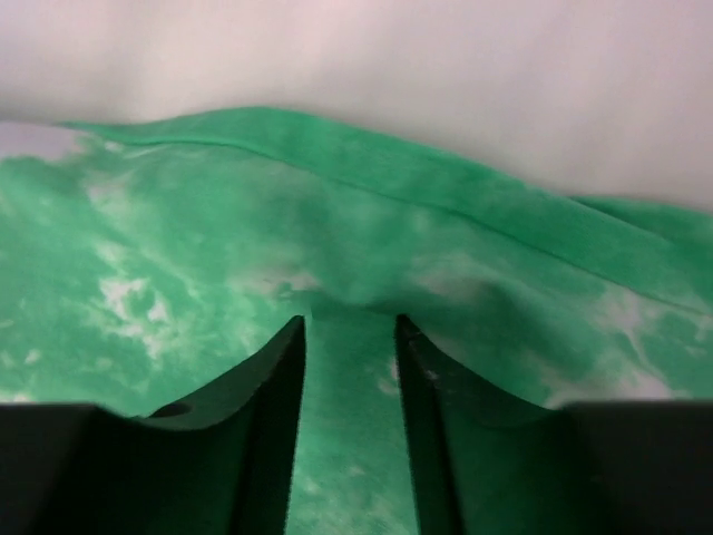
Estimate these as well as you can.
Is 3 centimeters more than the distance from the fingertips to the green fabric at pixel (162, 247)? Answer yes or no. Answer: No.
